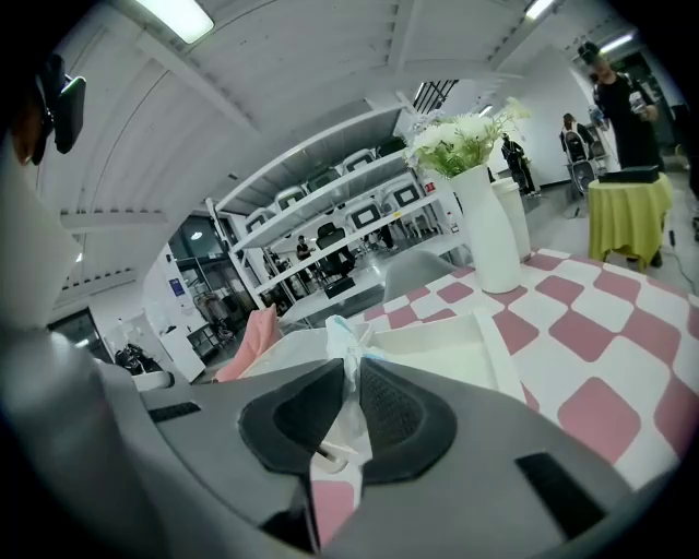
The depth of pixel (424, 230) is 413 cm.
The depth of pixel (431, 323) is 21 cm.
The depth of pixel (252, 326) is 135 cm.
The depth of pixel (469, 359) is 17 cm.
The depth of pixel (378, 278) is 131 cm.
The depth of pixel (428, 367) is 20 cm.
